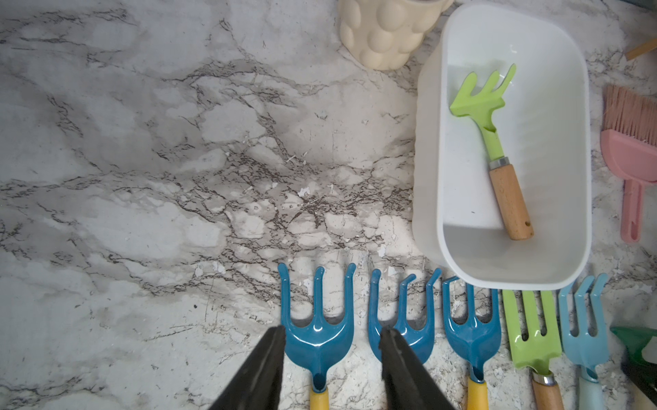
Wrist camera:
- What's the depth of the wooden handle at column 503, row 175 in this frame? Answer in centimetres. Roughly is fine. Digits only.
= 26
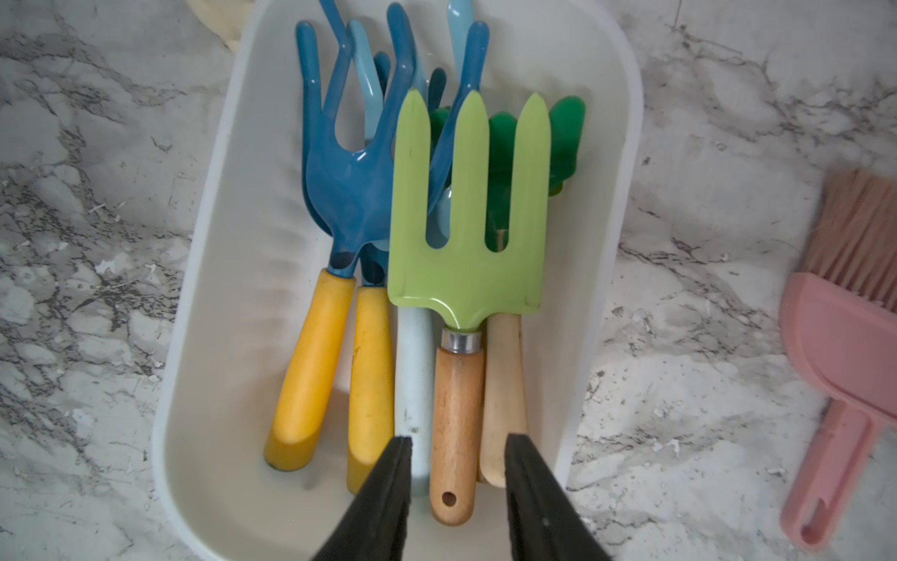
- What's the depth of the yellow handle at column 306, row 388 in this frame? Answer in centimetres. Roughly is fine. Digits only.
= 14
